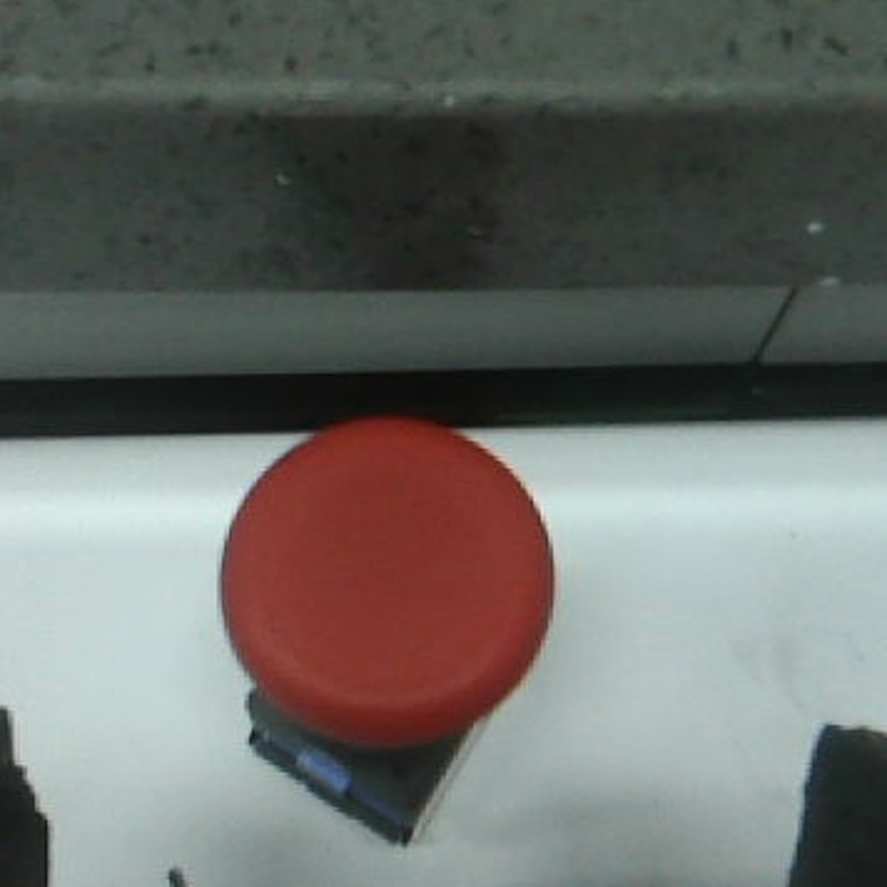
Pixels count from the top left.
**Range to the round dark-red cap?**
5.4 in

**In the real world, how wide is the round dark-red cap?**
1.5 in

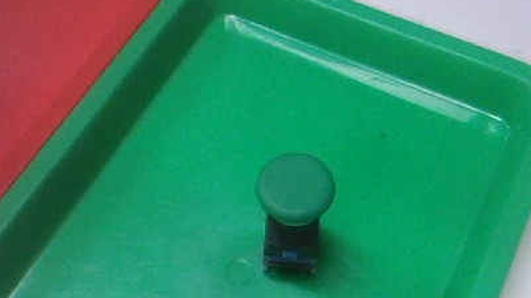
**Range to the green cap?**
12.3 in

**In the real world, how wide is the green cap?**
1.4 in

